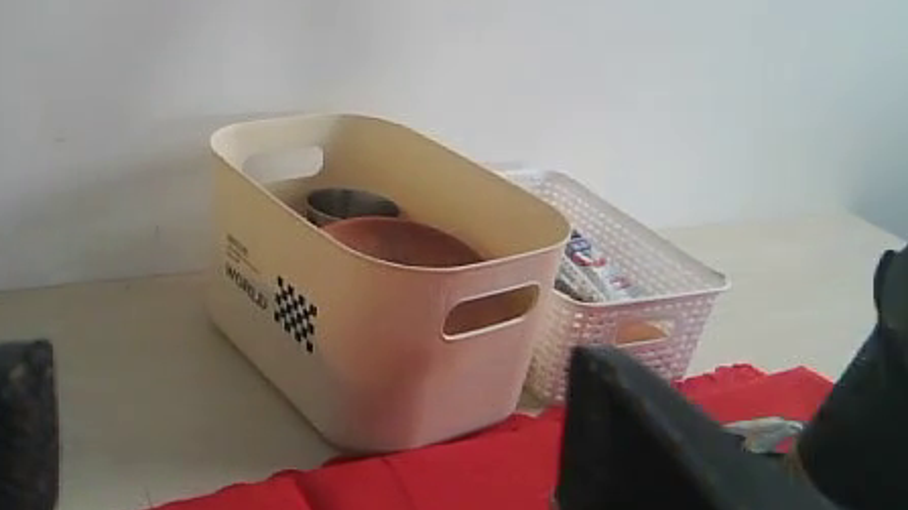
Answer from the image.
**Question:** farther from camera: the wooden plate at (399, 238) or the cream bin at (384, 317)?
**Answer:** wooden plate

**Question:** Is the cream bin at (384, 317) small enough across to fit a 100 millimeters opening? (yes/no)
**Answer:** No

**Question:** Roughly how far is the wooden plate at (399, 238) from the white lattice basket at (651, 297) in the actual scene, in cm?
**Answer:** 17.2

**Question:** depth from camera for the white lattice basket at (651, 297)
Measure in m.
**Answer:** 0.672

